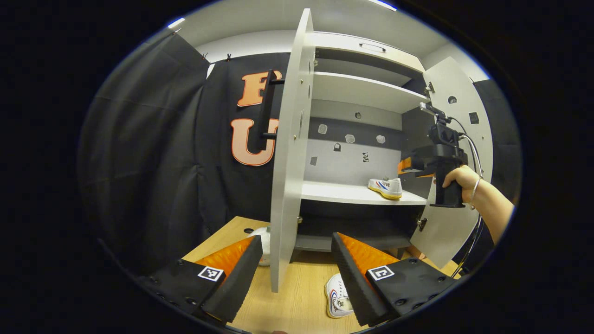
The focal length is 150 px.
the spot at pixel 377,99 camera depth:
503 mm
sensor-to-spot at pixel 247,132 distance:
792 mm
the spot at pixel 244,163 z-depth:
823 mm
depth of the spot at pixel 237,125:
794 mm
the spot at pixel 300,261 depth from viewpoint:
469 mm
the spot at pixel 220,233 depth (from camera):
602 mm
